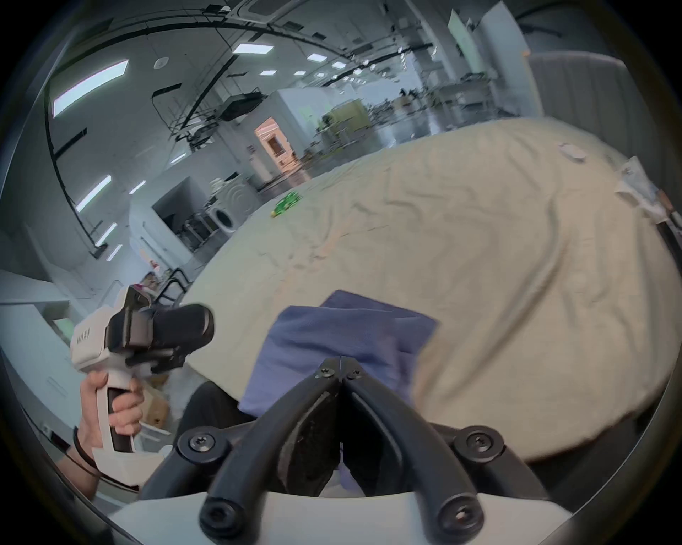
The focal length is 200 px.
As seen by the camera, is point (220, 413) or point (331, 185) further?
point (331, 185)

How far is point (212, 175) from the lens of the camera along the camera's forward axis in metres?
5.95

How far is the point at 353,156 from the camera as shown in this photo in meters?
3.66

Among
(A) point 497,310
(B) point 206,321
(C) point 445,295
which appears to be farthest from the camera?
(C) point 445,295

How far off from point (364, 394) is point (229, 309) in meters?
0.53

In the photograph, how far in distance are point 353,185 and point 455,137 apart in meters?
0.50

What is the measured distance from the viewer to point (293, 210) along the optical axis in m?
0.82

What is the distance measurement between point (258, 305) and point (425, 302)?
357mm

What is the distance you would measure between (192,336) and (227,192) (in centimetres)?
289.6

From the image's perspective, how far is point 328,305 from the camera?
317 mm

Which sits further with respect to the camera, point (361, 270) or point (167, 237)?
point (167, 237)

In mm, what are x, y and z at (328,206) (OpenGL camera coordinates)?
(-43, 218, -642)

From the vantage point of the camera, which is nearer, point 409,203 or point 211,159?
point 409,203

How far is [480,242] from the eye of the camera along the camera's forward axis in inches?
10.17

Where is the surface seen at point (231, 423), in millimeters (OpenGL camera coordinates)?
(-181, -249, -239)

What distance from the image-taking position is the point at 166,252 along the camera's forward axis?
5.00 meters

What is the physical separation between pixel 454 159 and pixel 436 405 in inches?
24.60

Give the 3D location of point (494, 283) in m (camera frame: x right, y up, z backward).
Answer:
(0.191, -0.014, -0.206)

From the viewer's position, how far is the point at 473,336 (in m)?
0.18

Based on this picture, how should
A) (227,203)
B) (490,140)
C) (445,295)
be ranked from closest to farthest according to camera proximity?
(445,295) < (490,140) < (227,203)

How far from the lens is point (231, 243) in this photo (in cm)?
105.7

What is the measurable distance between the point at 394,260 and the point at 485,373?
0.22 metres

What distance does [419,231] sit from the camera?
343 mm
